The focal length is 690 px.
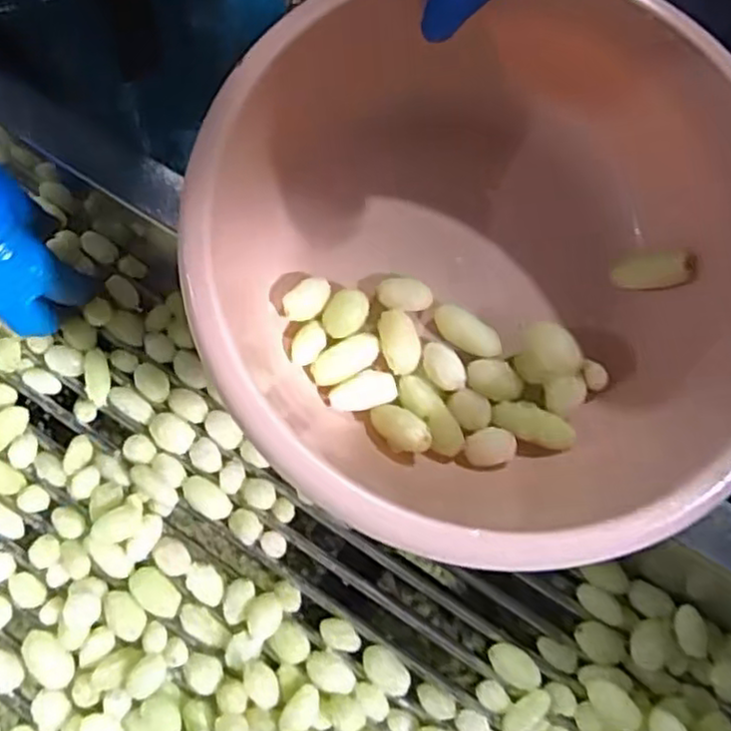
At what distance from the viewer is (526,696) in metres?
0.422

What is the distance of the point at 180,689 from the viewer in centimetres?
40.0

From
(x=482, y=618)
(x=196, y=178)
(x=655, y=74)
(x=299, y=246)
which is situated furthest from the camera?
(x=482, y=618)

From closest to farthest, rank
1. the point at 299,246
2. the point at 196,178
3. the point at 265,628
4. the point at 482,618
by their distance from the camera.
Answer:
1. the point at 196,178
2. the point at 299,246
3. the point at 265,628
4. the point at 482,618

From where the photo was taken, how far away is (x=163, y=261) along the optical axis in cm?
43.3

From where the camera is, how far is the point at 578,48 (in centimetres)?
30.9

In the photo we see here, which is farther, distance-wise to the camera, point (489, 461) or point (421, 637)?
point (421, 637)

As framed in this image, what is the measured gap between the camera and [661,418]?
12.39 inches

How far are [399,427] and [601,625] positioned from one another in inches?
7.54

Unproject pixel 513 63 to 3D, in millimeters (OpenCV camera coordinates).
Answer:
(74, -154, 333)

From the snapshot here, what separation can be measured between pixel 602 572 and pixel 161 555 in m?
0.246

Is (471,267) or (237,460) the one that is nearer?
(471,267)

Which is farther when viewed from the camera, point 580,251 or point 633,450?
point 580,251

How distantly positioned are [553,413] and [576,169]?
121mm

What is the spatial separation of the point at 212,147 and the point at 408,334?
12.9cm

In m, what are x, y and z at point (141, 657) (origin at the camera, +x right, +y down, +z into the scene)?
(-0.121, 0.147, 0.397)

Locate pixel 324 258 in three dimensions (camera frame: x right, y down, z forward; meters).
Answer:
(-0.022, -0.056, 0.343)

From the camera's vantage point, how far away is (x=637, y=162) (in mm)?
325

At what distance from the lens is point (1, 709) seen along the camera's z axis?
388mm

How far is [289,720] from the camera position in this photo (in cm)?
39.4

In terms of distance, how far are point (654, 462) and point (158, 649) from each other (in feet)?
0.861

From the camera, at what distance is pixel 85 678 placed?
382 mm

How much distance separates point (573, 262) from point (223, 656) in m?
0.277
